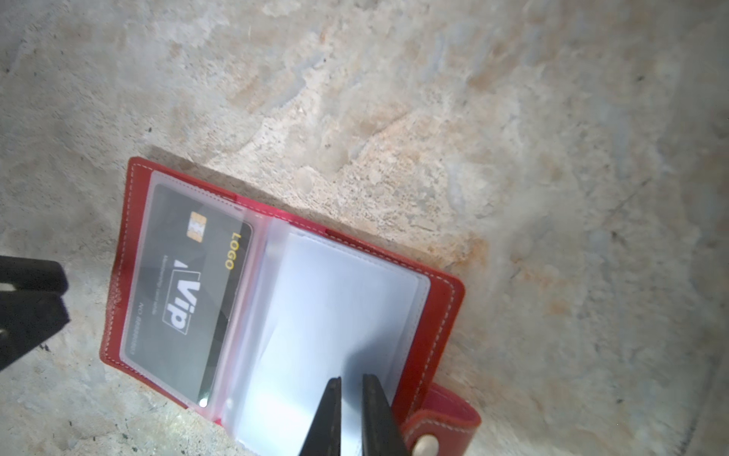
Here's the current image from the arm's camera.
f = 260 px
Input: Hit the wallet from its left side, as seen in the image: would it move toward the picture's middle?
Output: Yes.
Input: Does the black credit card seen at (196,241) come after or before the image centre in a left-to-right scan?
Output: Before.
Input: Someone sees this photo reflected in a mirror. Which half, left or right, should they look at to find the wallet?
Output: Right.
Input: If the black credit card seen at (196,241) were pushed sideways toward the image's nearest edge, would it go right or left?
Output: Left.
